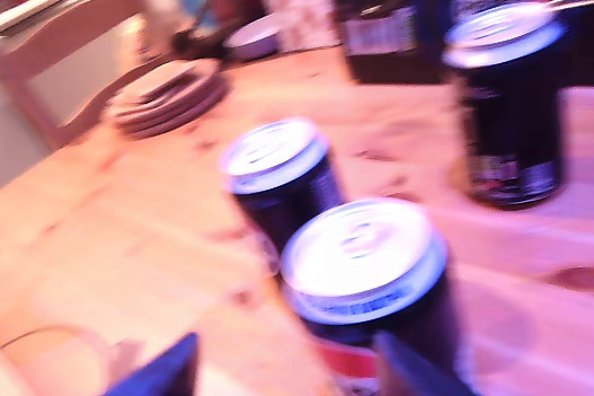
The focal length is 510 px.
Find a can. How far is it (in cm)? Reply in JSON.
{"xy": [503, 54], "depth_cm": 28.2}
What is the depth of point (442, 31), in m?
0.48
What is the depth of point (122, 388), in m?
0.10
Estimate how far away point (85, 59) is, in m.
1.99
